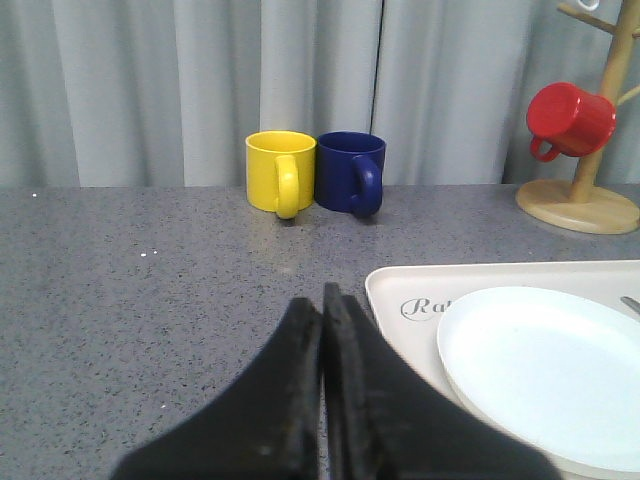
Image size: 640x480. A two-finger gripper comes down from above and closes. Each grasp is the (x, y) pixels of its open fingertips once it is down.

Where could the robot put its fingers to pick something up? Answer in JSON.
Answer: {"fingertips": [[448, 410], [479, 395]]}

